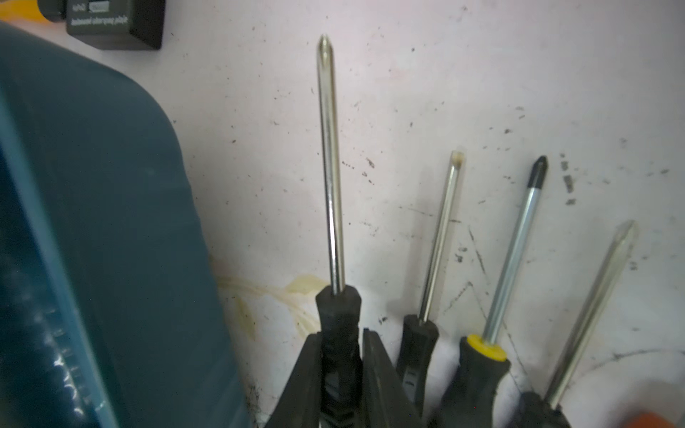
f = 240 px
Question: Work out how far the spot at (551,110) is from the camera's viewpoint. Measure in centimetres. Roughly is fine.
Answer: 10 centimetres.

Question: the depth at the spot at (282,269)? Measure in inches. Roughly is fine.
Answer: 5 inches.

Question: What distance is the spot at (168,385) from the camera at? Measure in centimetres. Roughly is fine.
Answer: 9 centimetres.

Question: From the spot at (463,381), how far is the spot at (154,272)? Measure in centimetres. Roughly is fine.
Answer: 13 centimetres.

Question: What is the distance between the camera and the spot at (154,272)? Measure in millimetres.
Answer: 88 millimetres.

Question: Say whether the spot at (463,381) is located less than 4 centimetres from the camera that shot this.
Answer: No.

